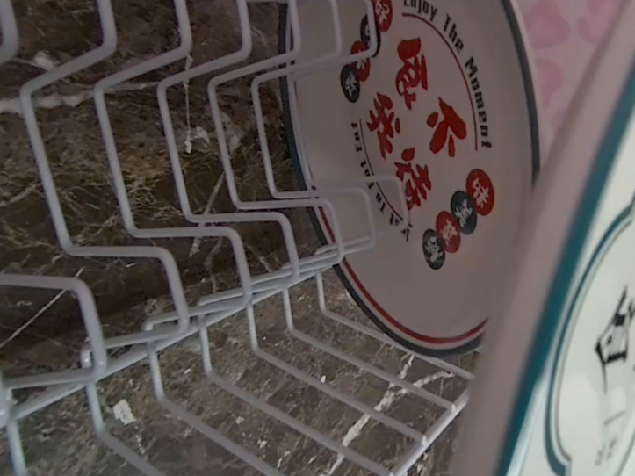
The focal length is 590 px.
Query: Give me the range from the camera to the spot at (281, 18). [centimetres] Tell me briefly.
Result: I'd estimate 33.0 cm.
Query: Please report the distance between the lens and the spot at (66, 439). [centimetres] Tell me briefly.
Result: Looks like 27.1 cm.
Query: How far off is the spot at (139, 259) from whoever took this picture, in centimetres? Tell me briefly.
Result: The spot at (139, 259) sits about 29.2 cm away.
Query: Compute the depth of the spot at (385, 321) in camera coordinates. [centimetres] Tell me briefly.
Result: About 30.7 cm.
Query: i need the depth for the spot at (224, 400)
[centimetres] Tell me briefly.
Result: Its depth is about 32.3 cm.
Query: how far away is the spot at (326, 236) from the camera in this shot
[centimetres] Tell me briefly.
Result: The spot at (326, 236) sits about 34.9 cm away.
Query: Can you tell how far the spot at (220, 198) is from the camera, in centimetres? Tell me briefly.
Result: It's 32.3 cm away.
